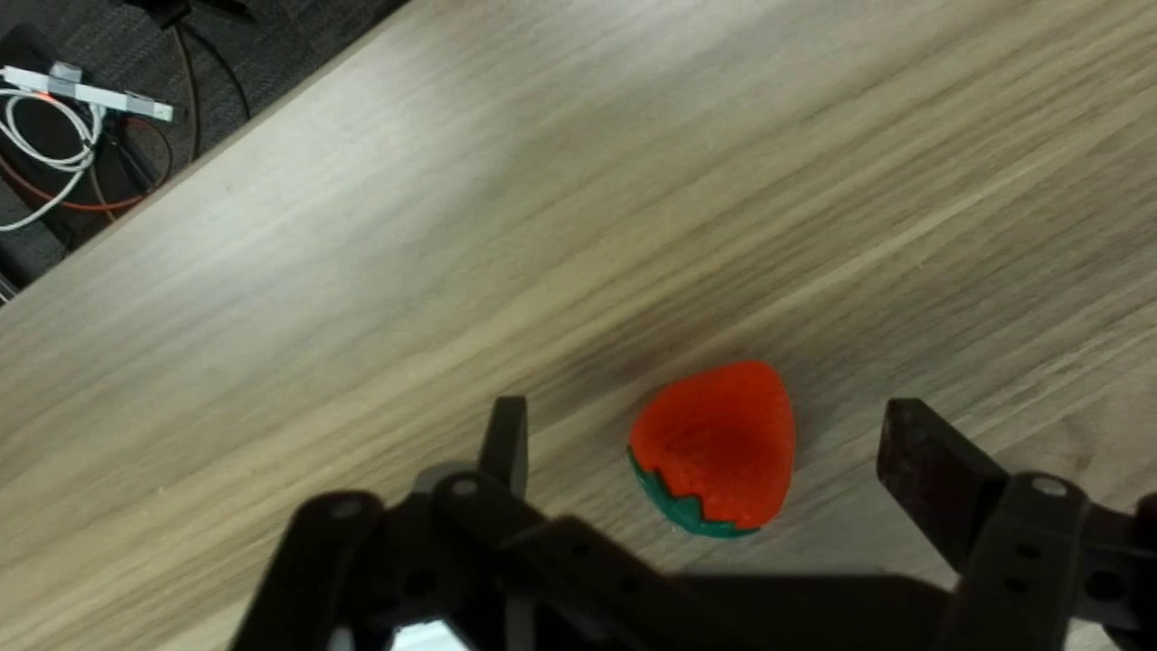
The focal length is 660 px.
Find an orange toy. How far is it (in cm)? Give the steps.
Pixel: (722, 444)
Opposite edges: (691, 375), (744, 535)
Size in pixels = √((744 - 691)² + (535 - 375)²) = 169 px
Actual size ≈ 4.4 cm
Depth = focal length · actual size / size in pixels = 660 · 4.4 / 169 = 17.2 cm
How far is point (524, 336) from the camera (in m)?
0.203
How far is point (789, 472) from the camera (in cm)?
17.8
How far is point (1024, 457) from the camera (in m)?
0.210
